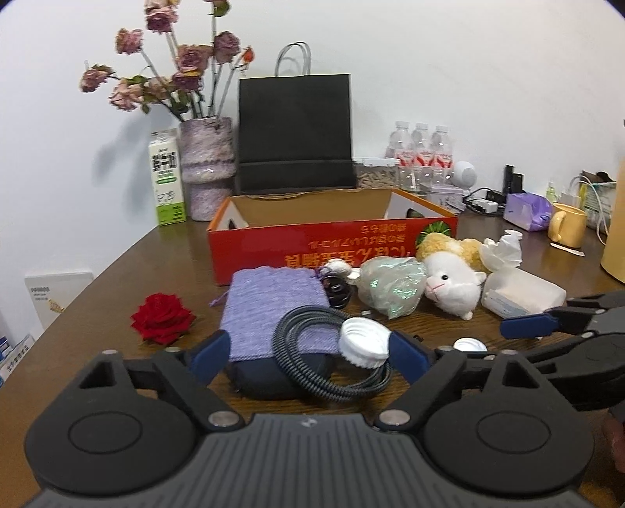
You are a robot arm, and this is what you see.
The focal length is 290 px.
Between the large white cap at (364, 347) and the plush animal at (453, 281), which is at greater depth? the plush animal
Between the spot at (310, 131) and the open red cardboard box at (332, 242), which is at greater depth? the spot at (310, 131)
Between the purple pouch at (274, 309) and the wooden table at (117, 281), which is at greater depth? the wooden table
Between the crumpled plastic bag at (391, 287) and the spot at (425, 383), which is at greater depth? the crumpled plastic bag at (391, 287)
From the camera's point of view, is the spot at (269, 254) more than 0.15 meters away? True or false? true
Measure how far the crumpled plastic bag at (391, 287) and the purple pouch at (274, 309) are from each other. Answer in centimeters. roughly 10.5 centimeters
